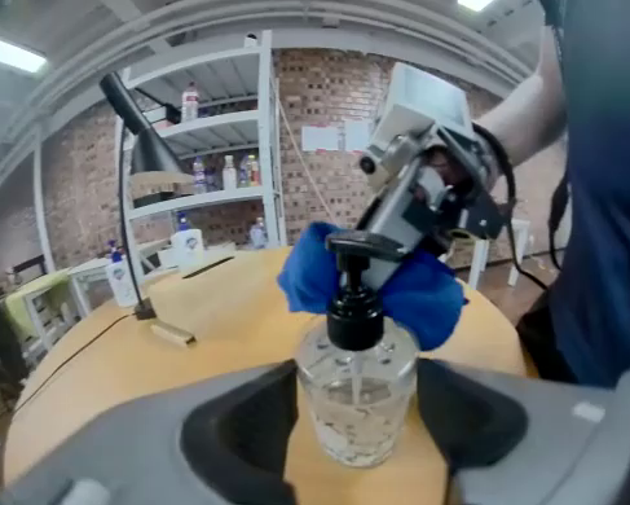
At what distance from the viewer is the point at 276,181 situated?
154.2 centimetres

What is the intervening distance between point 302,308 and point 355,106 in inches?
74.02

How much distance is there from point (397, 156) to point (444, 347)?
0.773ft

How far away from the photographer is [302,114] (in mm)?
1451

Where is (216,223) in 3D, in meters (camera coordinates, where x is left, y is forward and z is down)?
(0.848, 1.636, -0.253)

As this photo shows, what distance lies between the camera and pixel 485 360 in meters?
0.16

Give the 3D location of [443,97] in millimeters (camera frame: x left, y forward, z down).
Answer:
(-90, 105, -120)

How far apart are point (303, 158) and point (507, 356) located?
66.89 inches

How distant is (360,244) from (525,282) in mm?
2750

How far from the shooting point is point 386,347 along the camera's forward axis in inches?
3.08

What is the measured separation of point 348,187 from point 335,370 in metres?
1.70

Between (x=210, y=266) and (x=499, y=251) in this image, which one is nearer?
(x=210, y=266)

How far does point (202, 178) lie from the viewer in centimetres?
106.9

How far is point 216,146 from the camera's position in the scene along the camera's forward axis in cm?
143.4

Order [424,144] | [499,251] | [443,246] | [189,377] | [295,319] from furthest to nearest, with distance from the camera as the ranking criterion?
[499,251] > [295,319] > [189,377] > [443,246] > [424,144]

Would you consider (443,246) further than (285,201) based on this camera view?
No

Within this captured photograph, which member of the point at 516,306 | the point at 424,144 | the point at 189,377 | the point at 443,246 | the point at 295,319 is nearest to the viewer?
the point at 424,144

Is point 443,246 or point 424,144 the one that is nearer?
point 424,144

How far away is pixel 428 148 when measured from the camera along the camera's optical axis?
10.7 cm

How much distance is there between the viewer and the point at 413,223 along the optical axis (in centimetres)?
10.7

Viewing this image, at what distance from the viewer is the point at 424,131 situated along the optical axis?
11.1 cm

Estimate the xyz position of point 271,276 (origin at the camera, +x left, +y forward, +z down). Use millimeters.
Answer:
(117, 516, 62)

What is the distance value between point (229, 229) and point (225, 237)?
0.256ft
